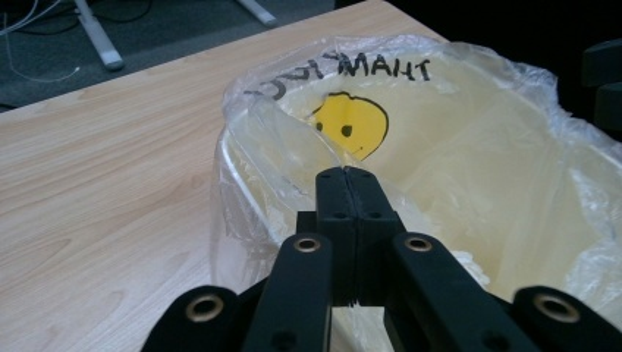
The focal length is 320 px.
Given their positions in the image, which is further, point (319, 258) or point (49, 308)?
point (49, 308)

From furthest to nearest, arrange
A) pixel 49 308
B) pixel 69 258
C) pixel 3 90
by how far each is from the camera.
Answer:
1. pixel 3 90
2. pixel 69 258
3. pixel 49 308

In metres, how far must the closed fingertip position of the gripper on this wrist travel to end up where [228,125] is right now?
0.052

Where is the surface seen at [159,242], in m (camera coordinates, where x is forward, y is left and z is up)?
(0.255, 0.122, -0.053)

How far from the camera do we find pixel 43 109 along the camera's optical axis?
1.058ft

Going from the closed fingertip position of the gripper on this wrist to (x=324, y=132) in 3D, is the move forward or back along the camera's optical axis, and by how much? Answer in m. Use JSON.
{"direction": "forward", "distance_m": 0.065}

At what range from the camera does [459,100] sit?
0.593ft

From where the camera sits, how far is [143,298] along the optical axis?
9.03 inches

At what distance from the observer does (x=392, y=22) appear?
49.6cm

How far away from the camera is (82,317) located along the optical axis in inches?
8.60

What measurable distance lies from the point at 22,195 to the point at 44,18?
1709mm

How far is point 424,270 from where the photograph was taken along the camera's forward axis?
6.4 centimetres

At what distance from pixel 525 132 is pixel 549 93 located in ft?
0.071

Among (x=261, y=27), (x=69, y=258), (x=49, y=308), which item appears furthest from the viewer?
(x=261, y=27)

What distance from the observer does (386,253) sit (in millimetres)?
77

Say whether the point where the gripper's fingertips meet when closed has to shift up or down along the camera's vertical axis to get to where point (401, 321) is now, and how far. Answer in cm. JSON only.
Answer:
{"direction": "down", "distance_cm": 2.5}

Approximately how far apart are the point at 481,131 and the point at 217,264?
0.207m

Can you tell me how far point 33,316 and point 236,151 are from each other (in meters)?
0.218

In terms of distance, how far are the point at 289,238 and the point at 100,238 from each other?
0.796 feet

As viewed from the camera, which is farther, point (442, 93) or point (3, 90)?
point (3, 90)

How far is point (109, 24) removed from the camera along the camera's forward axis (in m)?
1.488

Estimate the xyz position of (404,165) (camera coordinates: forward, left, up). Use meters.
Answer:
(0.212, -0.062, 0.008)

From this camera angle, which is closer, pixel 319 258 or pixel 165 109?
pixel 319 258

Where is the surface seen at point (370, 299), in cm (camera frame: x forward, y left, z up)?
(8.1, -1.5, -3.1)

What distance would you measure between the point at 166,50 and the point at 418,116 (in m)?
1.513

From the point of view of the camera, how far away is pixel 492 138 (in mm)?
180

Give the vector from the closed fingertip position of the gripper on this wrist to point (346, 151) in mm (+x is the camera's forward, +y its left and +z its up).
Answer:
(76, -11, 22)
